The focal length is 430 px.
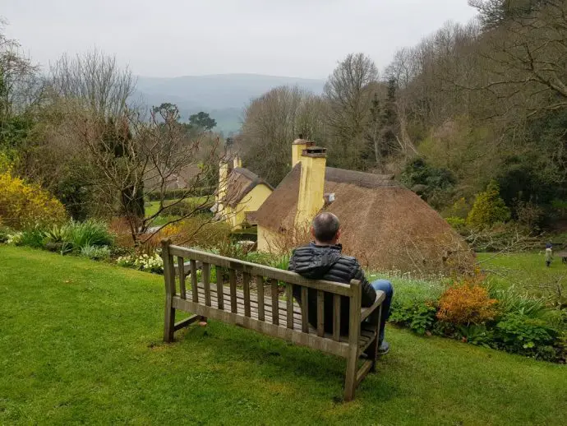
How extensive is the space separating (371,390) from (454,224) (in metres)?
24.1

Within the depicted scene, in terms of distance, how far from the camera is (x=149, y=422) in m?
3.31

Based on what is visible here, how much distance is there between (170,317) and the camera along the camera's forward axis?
4.58 m

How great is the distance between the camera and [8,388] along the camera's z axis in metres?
3.60

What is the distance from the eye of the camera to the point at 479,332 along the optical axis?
5.62 meters

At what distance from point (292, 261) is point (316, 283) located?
31 cm

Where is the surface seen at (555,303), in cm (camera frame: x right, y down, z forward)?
(459, 152, 728)

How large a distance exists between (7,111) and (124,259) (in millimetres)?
13362

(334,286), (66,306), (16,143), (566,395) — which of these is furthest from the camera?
(16,143)

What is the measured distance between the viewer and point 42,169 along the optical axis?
49.0 feet

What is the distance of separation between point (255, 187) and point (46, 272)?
23.4 metres

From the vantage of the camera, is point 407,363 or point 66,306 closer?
point 407,363

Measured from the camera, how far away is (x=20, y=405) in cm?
340

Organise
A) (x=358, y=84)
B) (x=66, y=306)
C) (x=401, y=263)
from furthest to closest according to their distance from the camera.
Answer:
(x=358, y=84) > (x=401, y=263) > (x=66, y=306)

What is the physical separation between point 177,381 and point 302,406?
3.77 ft

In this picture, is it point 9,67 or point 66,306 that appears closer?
point 66,306

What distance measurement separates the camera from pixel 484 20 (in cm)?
3144

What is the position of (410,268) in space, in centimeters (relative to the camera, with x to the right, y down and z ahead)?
(334, 146, 1136)

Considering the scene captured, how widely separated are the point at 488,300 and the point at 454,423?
260 cm

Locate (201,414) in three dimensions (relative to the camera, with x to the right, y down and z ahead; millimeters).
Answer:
(-647, 1589, 3418)

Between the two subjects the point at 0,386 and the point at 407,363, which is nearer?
the point at 0,386

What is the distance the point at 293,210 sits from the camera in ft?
64.0

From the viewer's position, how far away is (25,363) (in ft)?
13.1
